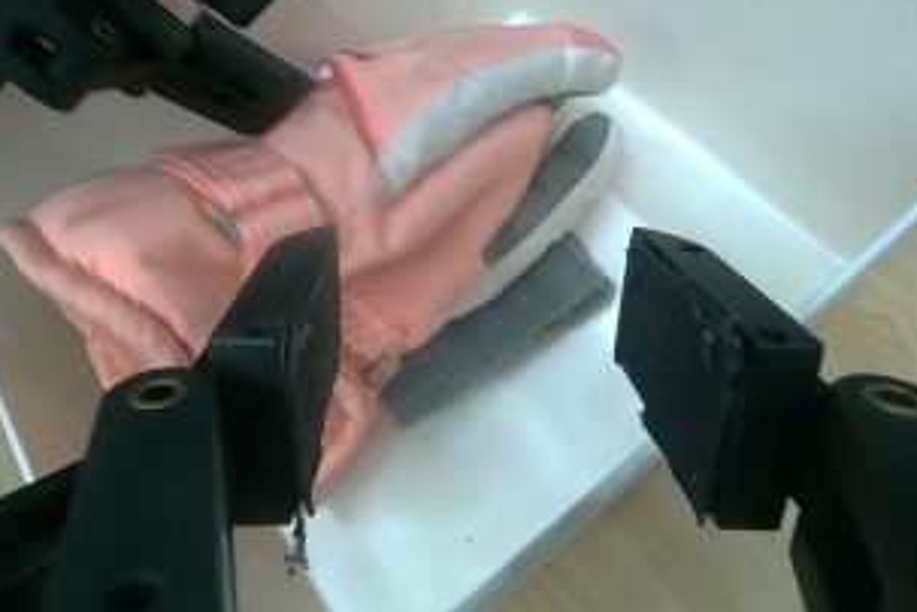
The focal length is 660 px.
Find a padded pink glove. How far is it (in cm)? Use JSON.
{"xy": [397, 159], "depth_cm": 18.8}
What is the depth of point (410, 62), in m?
0.201
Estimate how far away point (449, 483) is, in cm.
25.0
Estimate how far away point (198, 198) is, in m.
0.160
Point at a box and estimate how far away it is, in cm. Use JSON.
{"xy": [830, 19], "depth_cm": 20.7}
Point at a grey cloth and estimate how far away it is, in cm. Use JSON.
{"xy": [552, 295], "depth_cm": 25.8}
